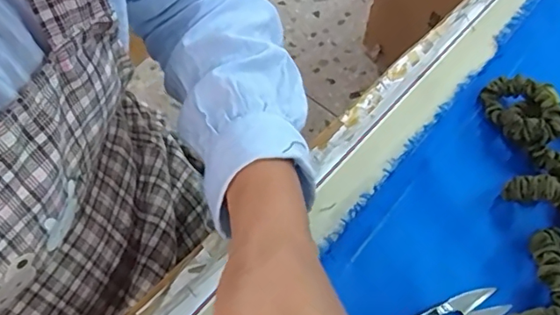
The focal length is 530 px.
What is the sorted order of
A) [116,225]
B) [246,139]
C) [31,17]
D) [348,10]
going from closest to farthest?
[31,17] → [246,139] → [116,225] → [348,10]

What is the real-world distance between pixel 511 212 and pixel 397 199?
0.080 metres

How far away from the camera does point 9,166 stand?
0.800ft

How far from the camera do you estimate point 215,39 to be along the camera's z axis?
12.80 inches

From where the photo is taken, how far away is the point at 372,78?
4.413 ft

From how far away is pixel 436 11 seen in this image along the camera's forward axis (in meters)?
1.128

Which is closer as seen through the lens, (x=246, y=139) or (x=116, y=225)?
(x=246, y=139)

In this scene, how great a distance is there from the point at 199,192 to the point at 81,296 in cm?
13.4

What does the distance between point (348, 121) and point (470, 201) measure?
0.105m

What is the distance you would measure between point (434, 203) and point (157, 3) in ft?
0.745

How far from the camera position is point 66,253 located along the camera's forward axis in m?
0.362

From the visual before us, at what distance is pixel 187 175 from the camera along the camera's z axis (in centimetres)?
47.2

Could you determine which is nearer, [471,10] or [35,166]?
[35,166]

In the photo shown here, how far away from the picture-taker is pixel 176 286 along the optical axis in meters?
0.330

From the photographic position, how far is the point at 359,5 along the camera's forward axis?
4.928 feet

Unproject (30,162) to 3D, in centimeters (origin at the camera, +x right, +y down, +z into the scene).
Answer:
(-11.9, 0.2, 25.4)

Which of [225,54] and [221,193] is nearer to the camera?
[221,193]

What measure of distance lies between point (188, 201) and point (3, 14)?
0.870ft

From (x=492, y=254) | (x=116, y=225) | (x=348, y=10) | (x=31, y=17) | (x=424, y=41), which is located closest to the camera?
(x=31, y=17)

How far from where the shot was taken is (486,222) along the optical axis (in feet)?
1.199

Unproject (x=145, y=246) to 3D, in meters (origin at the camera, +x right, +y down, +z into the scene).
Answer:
(-0.102, 0.068, 0.405)

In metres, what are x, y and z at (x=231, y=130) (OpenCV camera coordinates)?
(-0.026, -0.015, 0.286)

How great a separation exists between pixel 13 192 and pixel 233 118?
0.373 ft
